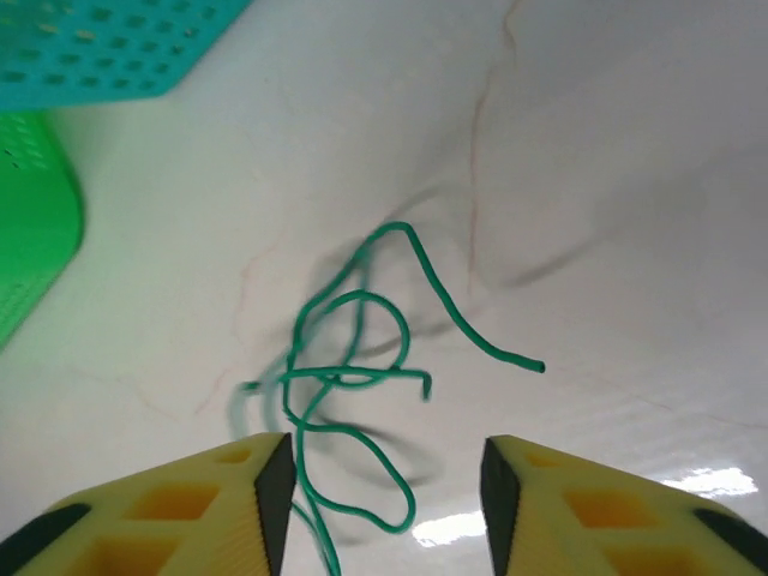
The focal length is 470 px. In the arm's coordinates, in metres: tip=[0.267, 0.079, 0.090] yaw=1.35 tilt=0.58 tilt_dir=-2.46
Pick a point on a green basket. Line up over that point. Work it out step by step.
Green basket: pixel (41, 209)
Where the gripper would land: (490, 362)
Error right in the image: about -0.219 m
Error up in the image: about 0.055 m
Image right, in the arm's axes = (cos(yaw), sin(yaw)) = (cos(1.35), sin(1.35)) = (0.219, 0.976)
Image up, in the arm's axes = (-sin(yaw), cos(yaw)) = (-0.976, 0.219)
Move = error right * image right + error up * image up = -0.219 * (0.219, 0.976) + 0.055 * (-0.976, 0.219) = (-0.102, -0.202) m
Target = tip + move = (0.267, 0.079) + (-0.102, -0.202) = (0.165, -0.123) m
Length of the move = sqrt((-0.102)^2 + (-0.202)^2) = 0.226 m
Lined up to begin with (within 0.02 m)? 0.226 >= 0.02, so no
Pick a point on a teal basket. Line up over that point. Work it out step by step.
Teal basket: pixel (67, 51)
Where the gripper would land: (490, 362)
Error right in the image: about -0.121 m
Error up in the image: about 0.102 m
Image right, in the arm's axes = (cos(yaw), sin(yaw)) = (cos(1.35), sin(1.35)) = (0.219, 0.976)
Image up, in the arm's axes = (-sin(yaw), cos(yaw)) = (-0.976, 0.219)
Move = error right * image right + error up * image up = -0.121 * (0.219, 0.976) + 0.102 * (-0.976, 0.219) = (-0.126, -0.096) m
Target = tip + move = (0.267, 0.079) + (-0.126, -0.096) = (0.141, -0.017) m
Length of the move = sqrt((-0.126)^2 + (-0.096)^2) = 0.158 m
Lined up to begin with (within 0.02 m)? 0.158 >= 0.02, so no
